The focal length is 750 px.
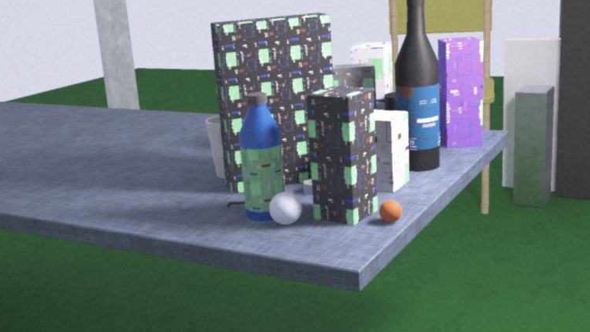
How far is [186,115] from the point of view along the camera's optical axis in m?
1.92

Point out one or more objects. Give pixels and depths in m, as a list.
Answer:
- box [460,91]: 1.420 m
- ball [390,211]: 1.067 m
- bottle [418,89]: 1.275 m

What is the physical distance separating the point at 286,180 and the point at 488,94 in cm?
172.0

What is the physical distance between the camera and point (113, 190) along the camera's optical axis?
1330mm

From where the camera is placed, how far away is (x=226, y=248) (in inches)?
40.69

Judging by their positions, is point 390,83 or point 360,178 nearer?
point 360,178

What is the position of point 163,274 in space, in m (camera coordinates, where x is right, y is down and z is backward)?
(-0.447, 0.369, -2.542)

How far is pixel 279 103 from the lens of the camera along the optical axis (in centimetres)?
124.9

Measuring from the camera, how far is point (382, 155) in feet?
3.96

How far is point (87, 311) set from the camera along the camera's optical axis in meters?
2.31

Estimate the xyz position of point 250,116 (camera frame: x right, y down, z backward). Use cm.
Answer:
(-6.5, -7.3, -109.8)

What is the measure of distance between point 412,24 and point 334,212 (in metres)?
0.38

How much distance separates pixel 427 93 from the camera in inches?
50.34

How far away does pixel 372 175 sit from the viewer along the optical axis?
1.11 m

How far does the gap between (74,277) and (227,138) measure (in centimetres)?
153.8

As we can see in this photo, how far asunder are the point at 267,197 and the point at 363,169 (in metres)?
0.15

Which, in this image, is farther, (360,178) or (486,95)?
(486,95)

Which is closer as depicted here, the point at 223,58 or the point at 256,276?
the point at 223,58
